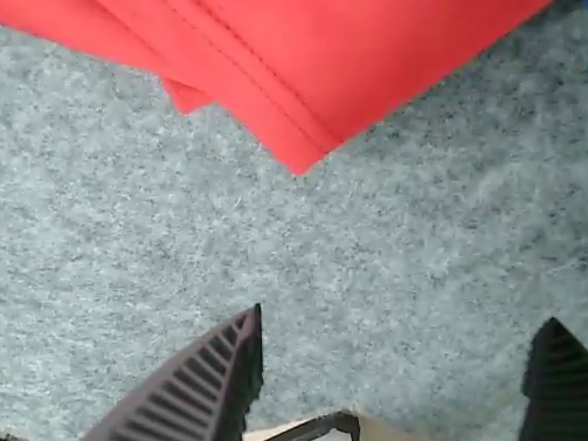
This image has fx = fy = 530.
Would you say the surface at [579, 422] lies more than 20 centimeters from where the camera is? nope
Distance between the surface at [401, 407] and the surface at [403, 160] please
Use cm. about 10.9 centimeters
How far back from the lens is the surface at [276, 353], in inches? about 8.4 inches
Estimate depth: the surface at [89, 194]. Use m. about 0.178 meters
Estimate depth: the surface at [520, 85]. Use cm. about 16.7 centimeters
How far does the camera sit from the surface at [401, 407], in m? about 0.220 meters
